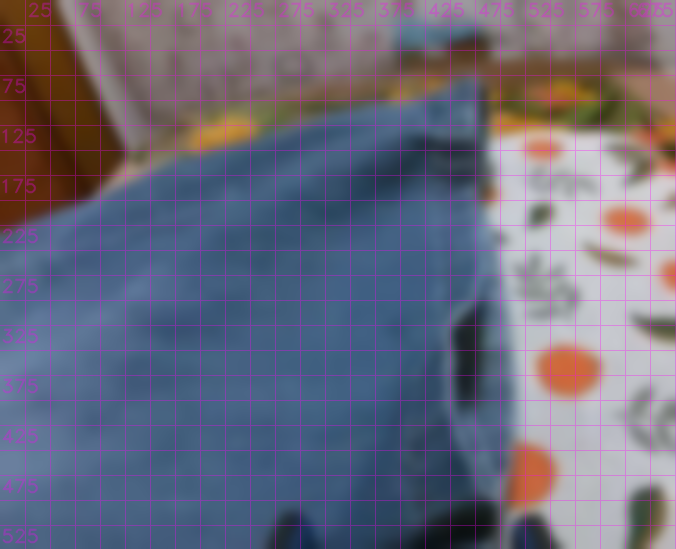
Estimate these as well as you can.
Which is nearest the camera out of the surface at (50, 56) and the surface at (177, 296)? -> the surface at (177, 296)
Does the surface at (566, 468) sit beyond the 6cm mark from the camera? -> yep
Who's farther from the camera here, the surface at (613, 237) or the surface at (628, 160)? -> the surface at (628, 160)
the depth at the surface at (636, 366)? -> approx. 13.0cm
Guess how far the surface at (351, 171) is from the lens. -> approx. 20.0cm
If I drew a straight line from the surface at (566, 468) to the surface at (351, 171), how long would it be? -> approx. 13.3cm
